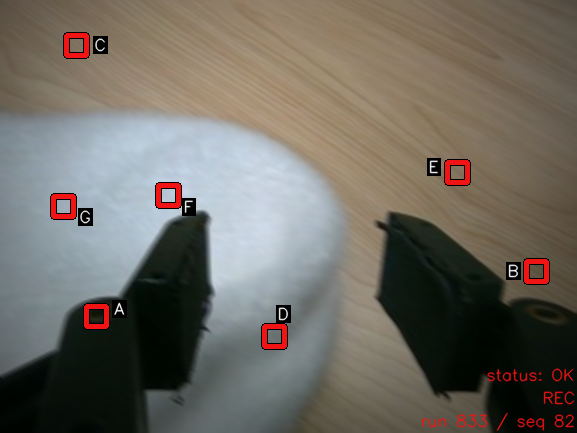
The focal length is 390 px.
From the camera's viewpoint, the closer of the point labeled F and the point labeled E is the point labeled F.
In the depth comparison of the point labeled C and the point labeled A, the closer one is the point labeled A.
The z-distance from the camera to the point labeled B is 8 inches.
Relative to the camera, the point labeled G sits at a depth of 7 inches.
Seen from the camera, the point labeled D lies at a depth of 6 inches.
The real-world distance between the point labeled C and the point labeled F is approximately 4 inches.
